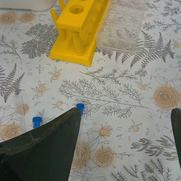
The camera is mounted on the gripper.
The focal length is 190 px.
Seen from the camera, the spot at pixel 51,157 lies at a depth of 3.9 in.
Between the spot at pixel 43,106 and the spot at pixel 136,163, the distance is 6.8 in.
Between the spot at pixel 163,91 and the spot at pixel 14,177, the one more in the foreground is the spot at pixel 14,177.
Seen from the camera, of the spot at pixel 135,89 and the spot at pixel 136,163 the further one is the spot at pixel 135,89.
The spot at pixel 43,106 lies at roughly 13.1 in from the camera.
